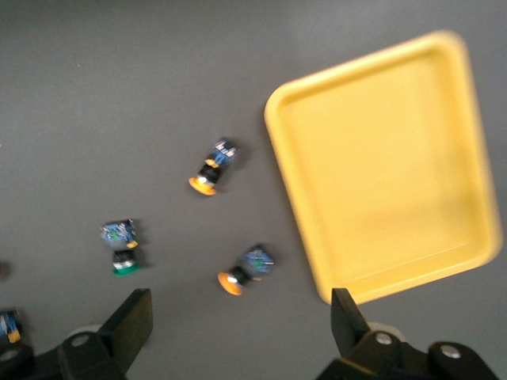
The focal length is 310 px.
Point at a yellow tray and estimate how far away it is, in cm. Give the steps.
Pixel: (387, 157)
Edges: (357, 59), (427, 283)
Apparent size = √((427 - 357)² + (283 - 59)²) = 235 px
Physical size ≈ 33.5 cm
Distance = focal length × physical size / apparent size = 310 × 33.5 / 235 = 44.2 cm
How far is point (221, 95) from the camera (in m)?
0.425
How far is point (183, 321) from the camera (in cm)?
49.4
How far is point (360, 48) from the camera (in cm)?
41.3
